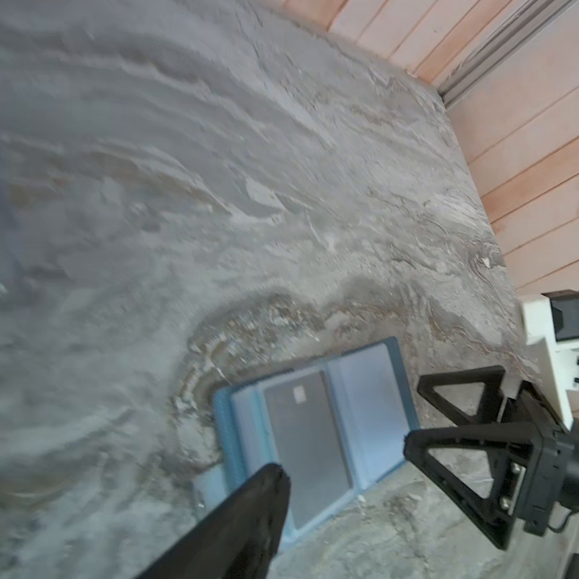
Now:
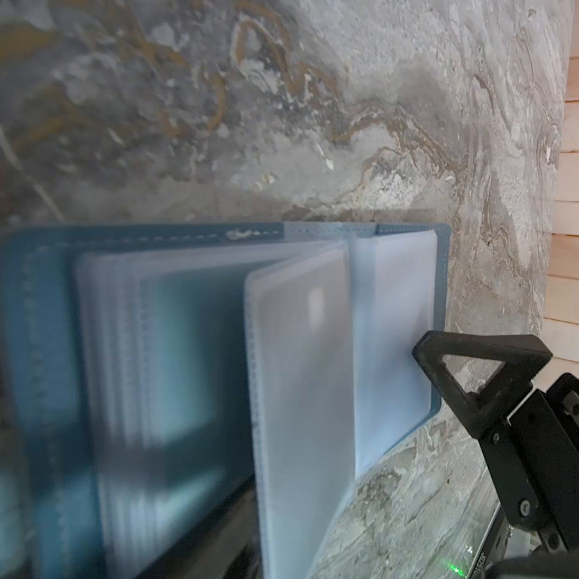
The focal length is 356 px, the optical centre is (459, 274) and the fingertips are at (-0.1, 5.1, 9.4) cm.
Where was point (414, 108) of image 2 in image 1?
[355, 295]
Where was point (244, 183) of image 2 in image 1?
[283, 359]
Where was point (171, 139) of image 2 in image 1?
[257, 354]
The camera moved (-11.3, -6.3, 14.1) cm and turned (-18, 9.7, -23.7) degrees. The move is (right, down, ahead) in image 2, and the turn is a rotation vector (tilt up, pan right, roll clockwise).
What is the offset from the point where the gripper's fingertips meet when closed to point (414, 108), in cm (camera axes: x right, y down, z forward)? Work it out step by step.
In image 1: (355, 295)
Lens distortion: small
Without the rotation = (355, 295) rotated by (18, -9.7, 23.7) degrees = (304, 118)
Parallax in x = 304 − 414 = -110 px
Pixels from centre = 304 − 459 = -155 px
Depth = (focal length × move right − pixels from centre × move ahead) ÷ parallax = (356 × (-11.3) − (-155) × 14.1) ÷ (-110) = (-4022.8 − (-2185.5)) ÷ (-110) = -1837.3 ÷ (-110) = 16.7 cm
Right of the camera ≈ -2.1 cm
Down from the camera ≈ -7.3 cm
From the fingertips = (right, down, depth) − fingertips = (-2.1, -7.3, 16.7) − (-0.1, 5.1, 9.4) = (-2.0, -12.4, 7.3) cm
If I closed now, would that point be between the fingertips? no
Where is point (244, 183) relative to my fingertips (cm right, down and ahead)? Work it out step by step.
In image 1: (283, 359)
Lens distortion: small, but non-square pixels can throw off triangulation
Estimated depth ≈ 10.1 cm
Right of the camera ≈ -6.1 cm
Down from the camera ≈ -2.4 cm
From the fingertips = (right, down, depth) − fingertips = (-6.1, -2.4, 10.1) − (-0.1, 5.1, 9.4) = (-6.0, -7.5, 0.7) cm
If I closed now, would that point be between the fingertips? no
